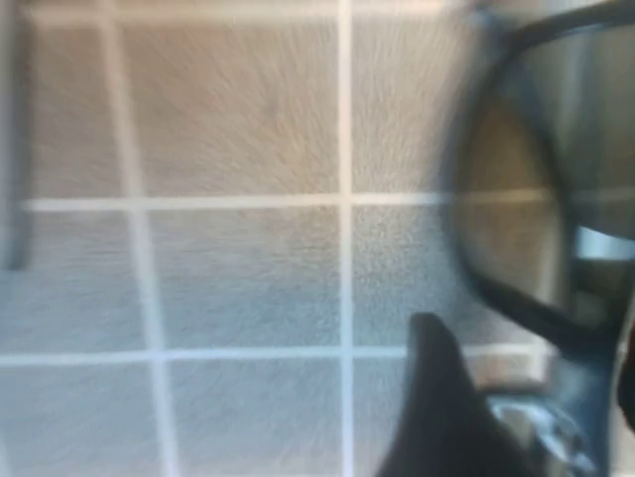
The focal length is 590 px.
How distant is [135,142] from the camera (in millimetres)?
140

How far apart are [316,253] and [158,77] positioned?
2.19 inches

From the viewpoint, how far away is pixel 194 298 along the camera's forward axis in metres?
0.154

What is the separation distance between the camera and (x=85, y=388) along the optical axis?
0.163 meters

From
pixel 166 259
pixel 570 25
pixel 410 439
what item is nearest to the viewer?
pixel 410 439

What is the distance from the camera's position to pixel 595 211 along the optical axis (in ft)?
0.480

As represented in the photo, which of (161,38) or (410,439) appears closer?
(410,439)

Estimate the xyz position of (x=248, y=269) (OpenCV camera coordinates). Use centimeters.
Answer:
(-1.5, 0.6, 15.2)

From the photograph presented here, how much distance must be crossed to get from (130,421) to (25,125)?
0.083 m

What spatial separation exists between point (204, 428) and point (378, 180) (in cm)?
8.4

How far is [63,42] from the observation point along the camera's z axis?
132mm

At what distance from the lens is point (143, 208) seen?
0.479ft

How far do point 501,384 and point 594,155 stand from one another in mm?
63

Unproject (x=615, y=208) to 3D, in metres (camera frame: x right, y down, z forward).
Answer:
(0.074, -0.009, 0.146)

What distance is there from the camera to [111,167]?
0.143 metres

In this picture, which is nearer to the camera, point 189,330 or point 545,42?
point 545,42

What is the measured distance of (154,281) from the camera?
153 millimetres

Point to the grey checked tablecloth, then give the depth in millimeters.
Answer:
[228, 258], 151 millimeters
